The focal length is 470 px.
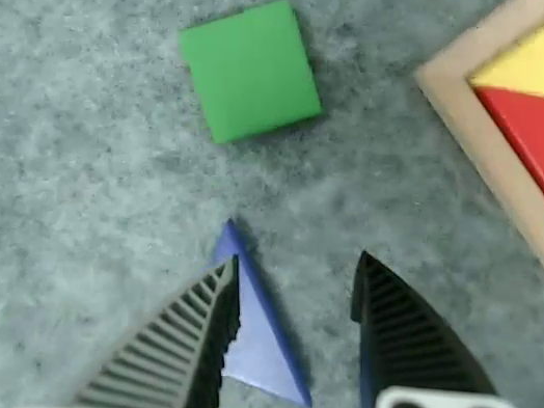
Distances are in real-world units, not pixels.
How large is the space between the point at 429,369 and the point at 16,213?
0.154 metres

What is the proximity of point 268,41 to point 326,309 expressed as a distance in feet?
0.311

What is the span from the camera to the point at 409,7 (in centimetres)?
15.3

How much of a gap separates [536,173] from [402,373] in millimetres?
90

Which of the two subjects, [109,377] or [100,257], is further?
[100,257]

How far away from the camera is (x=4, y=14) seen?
16.8 centimetres

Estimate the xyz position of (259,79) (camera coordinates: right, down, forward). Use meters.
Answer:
(-0.004, -0.039, 0.147)

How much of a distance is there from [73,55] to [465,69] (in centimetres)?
13.2

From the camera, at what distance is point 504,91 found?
0.451 ft

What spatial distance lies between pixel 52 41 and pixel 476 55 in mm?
143

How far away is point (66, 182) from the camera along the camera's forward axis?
173 millimetres

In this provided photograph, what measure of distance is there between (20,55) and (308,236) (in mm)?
121

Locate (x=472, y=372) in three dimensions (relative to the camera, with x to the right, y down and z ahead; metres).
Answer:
(0.036, 0.030, 0.086)

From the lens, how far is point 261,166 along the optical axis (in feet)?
0.545

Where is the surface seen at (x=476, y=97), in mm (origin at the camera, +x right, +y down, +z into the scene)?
(62, -33, 142)

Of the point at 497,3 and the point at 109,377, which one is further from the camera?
the point at 497,3

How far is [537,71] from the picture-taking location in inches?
5.37

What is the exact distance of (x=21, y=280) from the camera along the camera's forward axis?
7.13 inches

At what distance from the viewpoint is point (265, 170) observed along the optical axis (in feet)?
0.546

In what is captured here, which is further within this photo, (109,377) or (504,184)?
(504,184)

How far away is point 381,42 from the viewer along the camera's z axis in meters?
0.156
